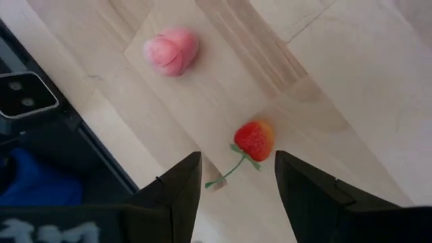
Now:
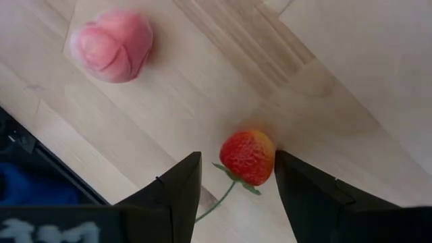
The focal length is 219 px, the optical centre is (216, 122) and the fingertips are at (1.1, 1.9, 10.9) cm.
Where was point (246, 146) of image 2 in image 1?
[254, 133]
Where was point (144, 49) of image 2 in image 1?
[191, 56]
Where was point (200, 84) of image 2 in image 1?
[225, 84]
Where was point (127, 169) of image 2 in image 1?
[155, 150]
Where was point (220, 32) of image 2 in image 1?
[245, 51]
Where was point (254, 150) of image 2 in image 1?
[260, 135]
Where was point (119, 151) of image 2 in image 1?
[152, 134]
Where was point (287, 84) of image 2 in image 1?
[287, 90]
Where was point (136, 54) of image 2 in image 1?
[186, 59]
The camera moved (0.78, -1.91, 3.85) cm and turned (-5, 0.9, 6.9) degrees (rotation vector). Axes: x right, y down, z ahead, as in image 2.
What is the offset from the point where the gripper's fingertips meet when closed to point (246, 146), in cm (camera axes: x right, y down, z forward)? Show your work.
Match in image 1: (254, 133)
Lens distortion: small
Corrected for the turn = (254, 133) rotated by (5, -0.9, -6.9) degrees = (250, 109)
Parallax in y = 109 − 146 = -37 px
Pixels from centre = 109 − 122 = -13 px
Depth = (focal length × move down − pixels from centre × move ahead) ÷ parallax = (219 × (-1.91) − (-13) × 3.85) ÷ (-37) = (-418.29 − (-50.05)) ÷ (-37) = -368.24 ÷ (-37) = 10.0 cm
Right of the camera = (x − centre x) × depth ÷ focal length = (246 − 216) × 10.0 ÷ 219 = 1.4 cm
Down from the camera = (y − centre y) × depth ÷ focal length = (146 − 122) × 10.0 ÷ 219 = 1.1 cm
From the fingertips = (right, down, depth) − fingertips = (1.4, 1.1, 10.0) − (1.1, 1.9, 10.9) = (0.3, -0.8, -0.9) cm
Between the fingers? maybe
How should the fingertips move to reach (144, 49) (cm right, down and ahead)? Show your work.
Match in image 1: (191, 56)
Lens distortion: small
Corrected for the turn = (191, 56) rotated by (5, -0.9, -6.9) degrees = (178, 38)
Parallax in x = 178 − 144 = 34 px
Pixels from centre = 178 − 216 = -38 px
Depth = (focal length × move right − pixels from centre × move ahead) ÷ parallax = (219 × 0.78 − (-38) × 3.85) ÷ 34 = (170.82 − (-146.3)) ÷ 34 = 317.12 ÷ 34 = 9.3 cm
Right of the camera = (x − centre x) × depth ÷ focal length = (144 − 216) × 9.3 ÷ 219 = -3.1 cm
Down from the camera = (y − centre y) × depth ÷ focal length = (49 − 122) × 9.3 ÷ 219 = -3.1 cm
From the fingertips = (right, down, depth) − fingertips = (-3.1, -3.1, 9.3) − (1.1, 1.9, 10.9) = (-4.2, -5.0, -1.6) cm
Between the fingers? no
